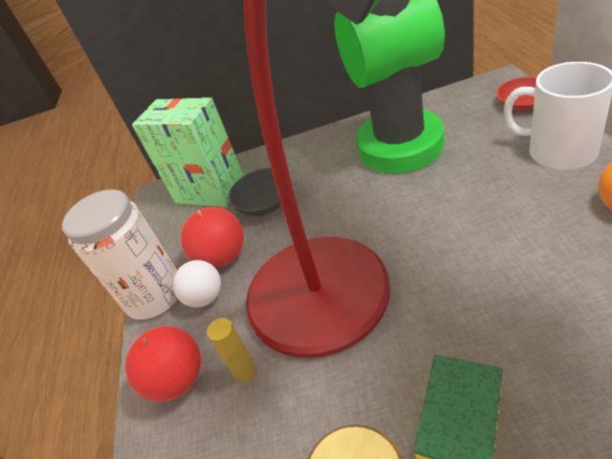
- What's the range from the camera to the spot at pixel (292, 298) in centimetres? No need to be exact.
- 55 cm
- What's the range from the camera to the jar seen at (121, 252) in centimetres? No need to be exact.
- 53 cm
- What's the range from the camera to the box seen at (189, 150) in centimetres? No need to be exact.
- 67 cm
- What's the range from the camera to the bowl seen at (255, 193) in centimetres? No need to be exact.
- 73 cm
